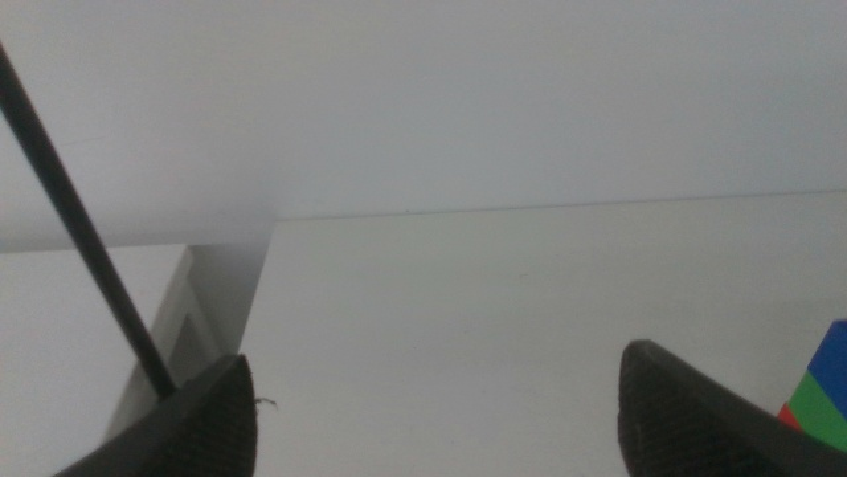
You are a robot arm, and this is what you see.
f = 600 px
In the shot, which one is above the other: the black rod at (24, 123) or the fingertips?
the black rod at (24, 123)
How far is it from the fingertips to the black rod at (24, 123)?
roughly 15.8 inches
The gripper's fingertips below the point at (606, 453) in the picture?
no
